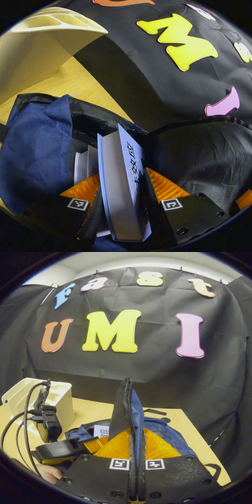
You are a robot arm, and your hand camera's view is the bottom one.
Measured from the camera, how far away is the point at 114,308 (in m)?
0.60

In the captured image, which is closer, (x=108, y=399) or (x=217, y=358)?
(x=217, y=358)

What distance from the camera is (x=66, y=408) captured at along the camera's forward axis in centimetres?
40.1

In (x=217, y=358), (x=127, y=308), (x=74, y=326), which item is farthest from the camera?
(x=74, y=326)

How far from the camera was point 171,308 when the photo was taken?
0.52m

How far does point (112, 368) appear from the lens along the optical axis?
0.65 metres

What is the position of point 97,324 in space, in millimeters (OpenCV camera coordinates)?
(-186, -392, 641)

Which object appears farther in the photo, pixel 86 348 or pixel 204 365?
pixel 86 348

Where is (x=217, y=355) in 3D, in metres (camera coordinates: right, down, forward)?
(0.493, -0.161, 0.475)

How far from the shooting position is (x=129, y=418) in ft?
0.44

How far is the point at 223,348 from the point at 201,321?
21.3 cm

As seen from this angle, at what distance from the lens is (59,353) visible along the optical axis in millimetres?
713

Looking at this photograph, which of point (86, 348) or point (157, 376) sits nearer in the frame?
point (157, 376)

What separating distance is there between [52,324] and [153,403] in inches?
41.05

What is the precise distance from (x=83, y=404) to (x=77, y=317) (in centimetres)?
68.2

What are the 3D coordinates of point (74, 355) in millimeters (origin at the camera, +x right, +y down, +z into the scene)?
(-343, -179, 698)

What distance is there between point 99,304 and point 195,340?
66.3 cm

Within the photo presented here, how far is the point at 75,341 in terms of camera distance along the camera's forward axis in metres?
0.69

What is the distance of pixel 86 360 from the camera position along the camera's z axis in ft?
2.25

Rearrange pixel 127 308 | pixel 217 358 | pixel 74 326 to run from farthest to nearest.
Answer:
pixel 74 326 > pixel 127 308 > pixel 217 358

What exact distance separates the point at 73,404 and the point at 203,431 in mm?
897

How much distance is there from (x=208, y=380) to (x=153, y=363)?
337mm

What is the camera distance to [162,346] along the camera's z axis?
56.0cm
